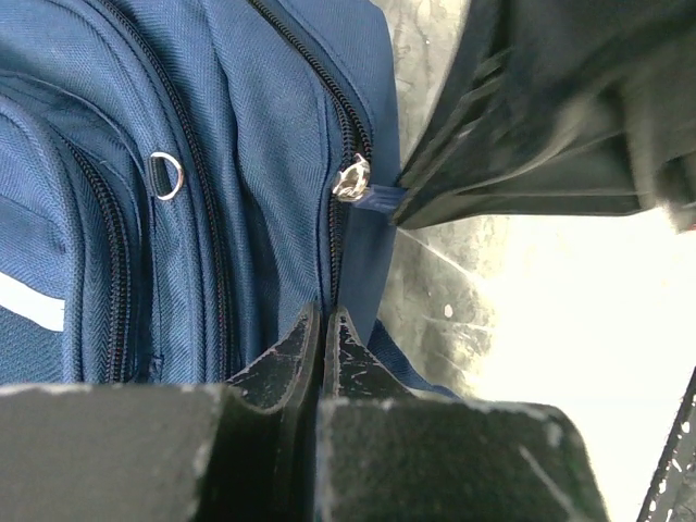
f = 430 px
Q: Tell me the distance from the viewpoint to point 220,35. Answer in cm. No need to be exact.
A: 13 cm
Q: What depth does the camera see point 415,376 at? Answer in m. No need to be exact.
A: 0.20 m
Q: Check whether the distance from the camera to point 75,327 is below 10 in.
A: yes
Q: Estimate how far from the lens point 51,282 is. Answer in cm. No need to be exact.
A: 12 cm
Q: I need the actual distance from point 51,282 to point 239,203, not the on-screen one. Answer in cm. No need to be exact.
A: 6 cm
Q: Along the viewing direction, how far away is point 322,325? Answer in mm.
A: 125 mm
